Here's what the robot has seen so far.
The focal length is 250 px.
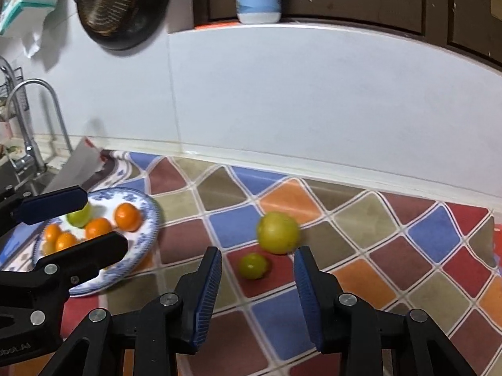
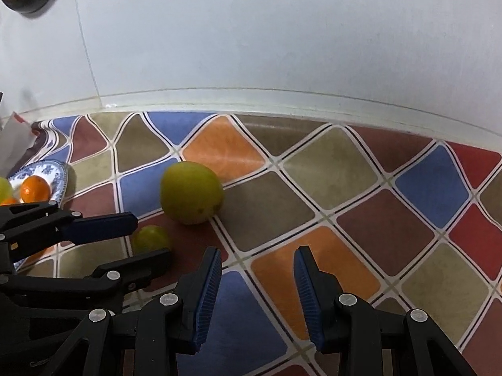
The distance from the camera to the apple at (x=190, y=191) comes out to 16.6 cm.
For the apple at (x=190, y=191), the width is 4.8 cm.
